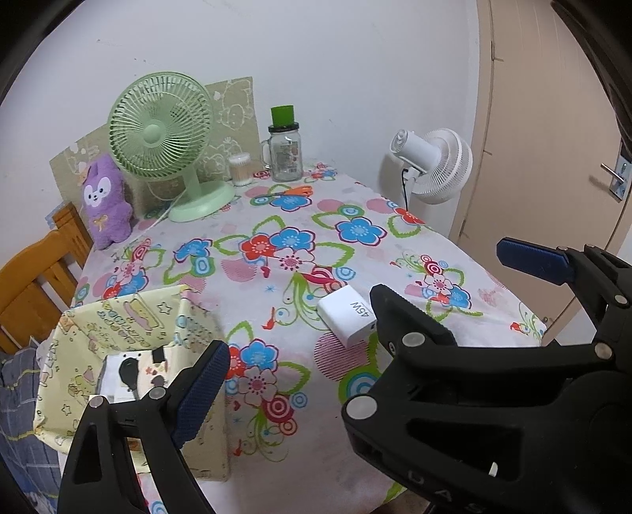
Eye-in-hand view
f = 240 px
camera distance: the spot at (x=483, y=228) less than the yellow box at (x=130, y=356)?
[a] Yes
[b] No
[b]
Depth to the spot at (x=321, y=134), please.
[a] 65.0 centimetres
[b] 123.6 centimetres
[a]
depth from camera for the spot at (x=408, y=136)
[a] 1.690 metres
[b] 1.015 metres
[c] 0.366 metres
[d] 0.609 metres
[d]
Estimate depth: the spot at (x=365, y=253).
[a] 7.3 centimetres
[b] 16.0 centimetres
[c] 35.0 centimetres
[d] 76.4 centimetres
[c]
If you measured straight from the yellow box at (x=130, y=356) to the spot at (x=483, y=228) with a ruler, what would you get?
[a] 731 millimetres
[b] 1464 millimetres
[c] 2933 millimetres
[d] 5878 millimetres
[b]
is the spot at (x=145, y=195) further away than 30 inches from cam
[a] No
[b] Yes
[a]
